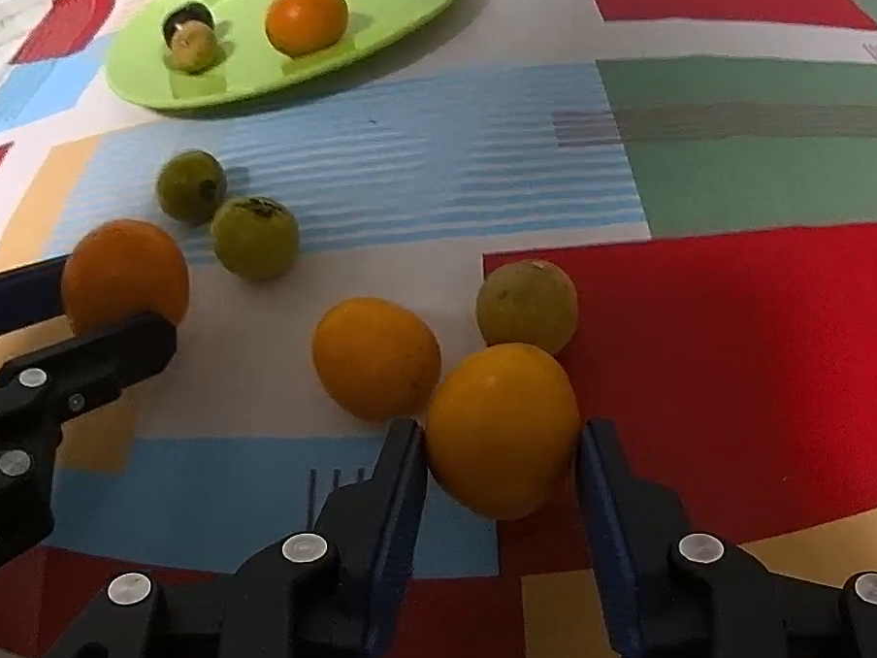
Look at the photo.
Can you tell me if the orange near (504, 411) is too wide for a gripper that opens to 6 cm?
No.
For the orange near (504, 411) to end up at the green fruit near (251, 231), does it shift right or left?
Left.
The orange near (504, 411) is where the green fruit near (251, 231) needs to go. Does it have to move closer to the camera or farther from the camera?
Closer.
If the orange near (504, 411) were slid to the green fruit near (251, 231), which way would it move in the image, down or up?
Up.
